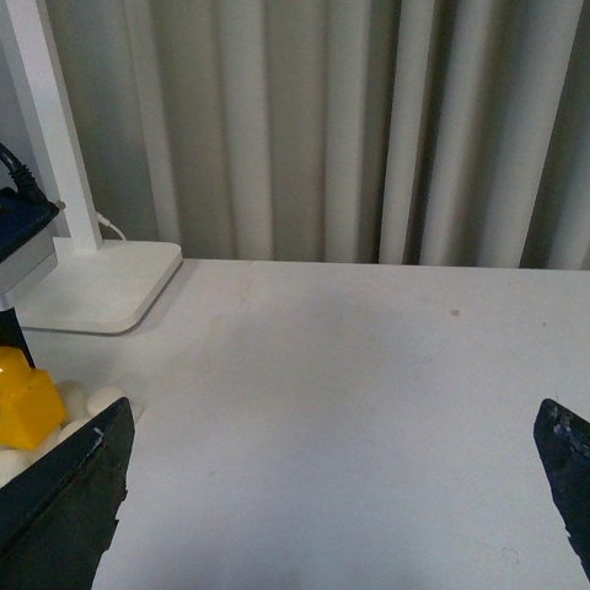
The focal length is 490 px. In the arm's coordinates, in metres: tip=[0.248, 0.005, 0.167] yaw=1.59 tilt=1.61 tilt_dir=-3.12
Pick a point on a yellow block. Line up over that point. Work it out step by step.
Yellow block: at (28, 406)
Spot straight below the gripper: below the image
Offset right in the image ≈ -0.149 m
Offset up in the image ≈ 0.128 m
Image right, in the arm's axes = (cos(yaw), sin(yaw)) = (cos(1.59), sin(1.59)) = (-0.019, 1.000)
Image up, in the arm's axes = (-sin(yaw), cos(yaw)) = (-1.000, -0.019)
Move = offset right × image right + offset up × image up = -0.149 × (-0.019, 1.000) + 0.128 × (-1.000, -0.019) = (-0.125, -0.151) m
Goal = tip + move = (0.248, 0.005) + (-0.125, -0.151) = (0.123, -0.146) m
Distance to move = √((-0.125)² + (-0.151)²) = 0.196 m
Lined up before moving (within 0.02 m)? 0.196 ≥ 0.02, so no
